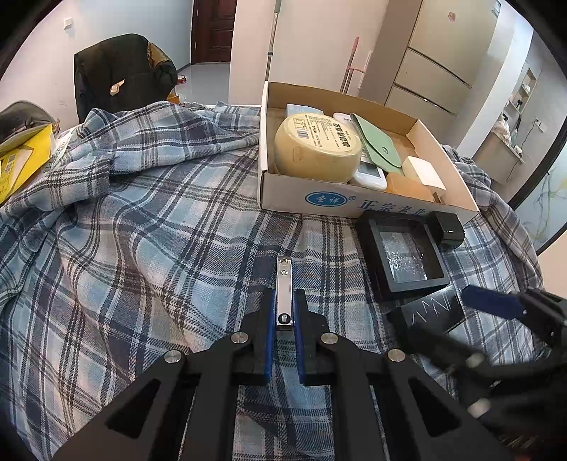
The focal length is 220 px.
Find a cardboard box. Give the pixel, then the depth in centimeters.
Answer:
[301,193], 14.6 centimeters

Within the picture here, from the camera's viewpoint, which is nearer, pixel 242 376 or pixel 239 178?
pixel 242 376

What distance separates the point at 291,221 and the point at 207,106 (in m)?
0.23

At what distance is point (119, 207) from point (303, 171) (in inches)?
5.53

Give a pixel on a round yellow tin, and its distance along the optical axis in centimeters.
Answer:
(317, 144), 14.3 centimeters

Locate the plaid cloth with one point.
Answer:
(142, 248)

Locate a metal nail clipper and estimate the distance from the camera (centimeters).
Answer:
(284, 284), 13.0 centimeters

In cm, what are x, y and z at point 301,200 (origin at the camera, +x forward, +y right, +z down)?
(15.3, 1.3, -2.8)

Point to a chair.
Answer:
(120, 71)

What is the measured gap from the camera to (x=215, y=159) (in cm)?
19.2

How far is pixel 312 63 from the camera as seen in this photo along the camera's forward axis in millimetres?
1095

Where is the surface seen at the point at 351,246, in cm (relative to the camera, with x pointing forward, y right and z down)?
(15.8, 5.1, 0.5)

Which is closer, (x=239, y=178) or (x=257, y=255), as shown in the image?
(x=257, y=255)

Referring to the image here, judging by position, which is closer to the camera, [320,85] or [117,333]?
[117,333]

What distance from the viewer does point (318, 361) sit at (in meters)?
0.07

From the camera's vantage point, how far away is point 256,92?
50.75 inches

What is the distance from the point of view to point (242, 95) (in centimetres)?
131.4

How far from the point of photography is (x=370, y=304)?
13.4cm

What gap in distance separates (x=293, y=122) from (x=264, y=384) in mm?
170

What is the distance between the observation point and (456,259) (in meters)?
0.18

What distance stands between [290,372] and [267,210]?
0.12 meters

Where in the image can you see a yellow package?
(18,166)

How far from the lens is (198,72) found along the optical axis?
2438 millimetres
